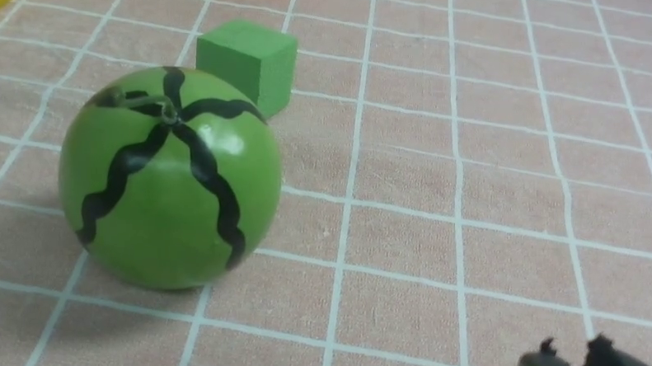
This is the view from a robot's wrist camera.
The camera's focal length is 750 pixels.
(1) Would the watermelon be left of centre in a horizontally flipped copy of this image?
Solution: no
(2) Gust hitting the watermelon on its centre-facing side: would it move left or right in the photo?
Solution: left
